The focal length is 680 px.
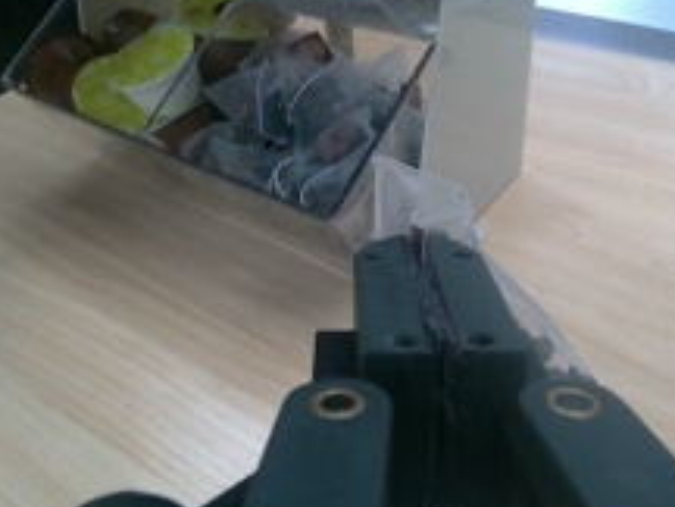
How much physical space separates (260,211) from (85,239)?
0.355ft

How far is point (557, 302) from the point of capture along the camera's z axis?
1.089 feet

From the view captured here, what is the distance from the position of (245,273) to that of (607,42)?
1.764 meters

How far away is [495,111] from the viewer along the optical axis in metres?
0.353

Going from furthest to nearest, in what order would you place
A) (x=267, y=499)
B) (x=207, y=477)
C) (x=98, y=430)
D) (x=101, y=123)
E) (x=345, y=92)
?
(x=101, y=123) > (x=345, y=92) > (x=98, y=430) > (x=207, y=477) > (x=267, y=499)

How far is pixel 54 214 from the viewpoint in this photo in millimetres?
437

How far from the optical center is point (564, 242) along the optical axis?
14.32 inches

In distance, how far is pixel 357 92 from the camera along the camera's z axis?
0.341 metres

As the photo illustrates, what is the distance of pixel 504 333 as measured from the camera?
0.083 m

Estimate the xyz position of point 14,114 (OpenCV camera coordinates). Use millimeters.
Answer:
(-259, -112, 549)

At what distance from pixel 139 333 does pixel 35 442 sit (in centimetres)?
7.1

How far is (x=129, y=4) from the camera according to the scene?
1.429ft

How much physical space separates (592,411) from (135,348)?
0.300 metres

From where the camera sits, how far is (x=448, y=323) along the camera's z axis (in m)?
0.087

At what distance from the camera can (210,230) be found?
40.6 cm

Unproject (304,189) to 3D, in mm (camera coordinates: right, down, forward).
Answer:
(-15, -29, 313)

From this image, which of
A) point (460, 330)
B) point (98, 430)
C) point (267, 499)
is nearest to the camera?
point (267, 499)

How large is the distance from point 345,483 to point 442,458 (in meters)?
0.024

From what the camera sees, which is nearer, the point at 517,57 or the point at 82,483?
the point at 82,483

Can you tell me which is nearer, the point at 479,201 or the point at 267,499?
the point at 267,499

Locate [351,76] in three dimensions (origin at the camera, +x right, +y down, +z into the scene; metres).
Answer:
(0.007, -0.089, 0.342)

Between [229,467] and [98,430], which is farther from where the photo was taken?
[98,430]

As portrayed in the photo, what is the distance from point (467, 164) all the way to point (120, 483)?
221mm
